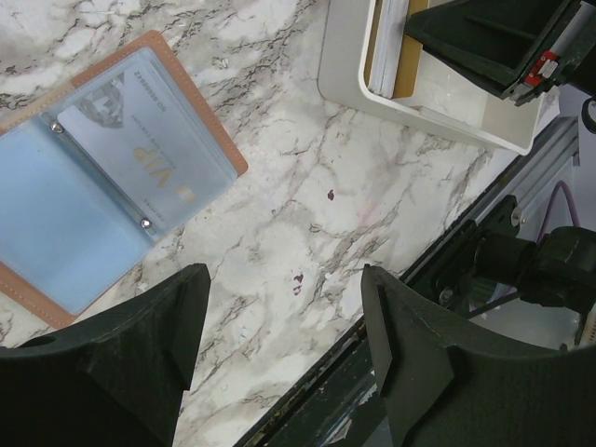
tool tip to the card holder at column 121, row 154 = 13.1 centimeters
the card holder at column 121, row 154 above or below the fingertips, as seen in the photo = above
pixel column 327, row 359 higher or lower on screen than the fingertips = lower
